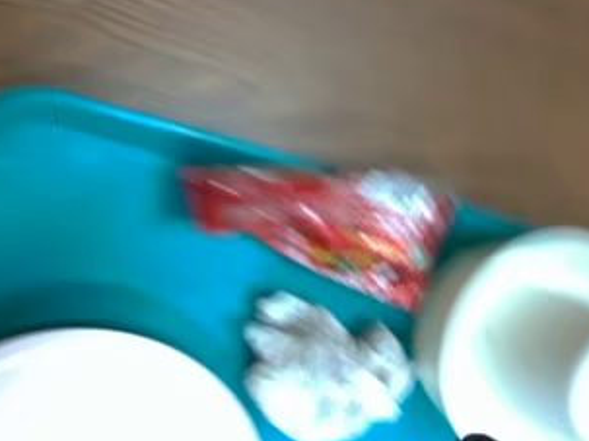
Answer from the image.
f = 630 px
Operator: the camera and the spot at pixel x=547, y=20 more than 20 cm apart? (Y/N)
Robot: Y.
